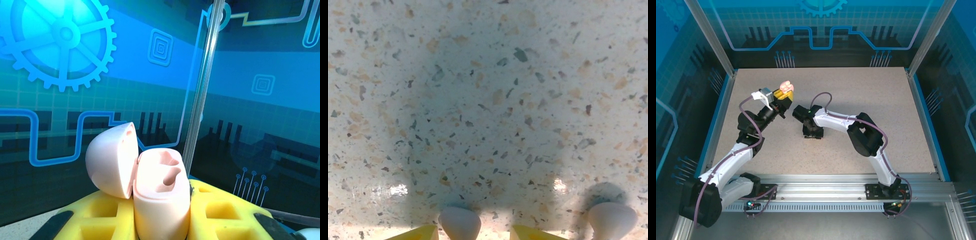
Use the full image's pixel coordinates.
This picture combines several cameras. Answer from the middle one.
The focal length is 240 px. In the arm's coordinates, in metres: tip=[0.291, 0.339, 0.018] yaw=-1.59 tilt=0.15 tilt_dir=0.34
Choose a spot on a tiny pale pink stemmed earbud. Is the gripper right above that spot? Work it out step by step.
Tiny pale pink stemmed earbud: pixel (459, 228)
Going straight down, the gripper lands at: (474, 237)
Gap right in the image ≈ -0.005 m
Gap up in the image ≈ 0.005 m
Image right, in the arm's axes = (cos(yaw), sin(yaw)) = (cos(-1.59), sin(-1.59)) = (-0.019, -1.000)
Image up, in the arm's axes = (-sin(yaw), cos(yaw)) = (1.000, -0.019)
Move = gap right × image right + gap up × image up = -0.005 × (-0.019, -1.000) + 0.005 × (1.000, -0.019) = (0.005, 0.005) m
Goal = tip + move = (0.291, 0.339) + (0.005, 0.005) = (0.296, 0.344) m
Distance to move = √(0.005² + 0.005²) = 0.007 m
Lined up (within 0.02 m)? 0.007 < 0.02, so yes
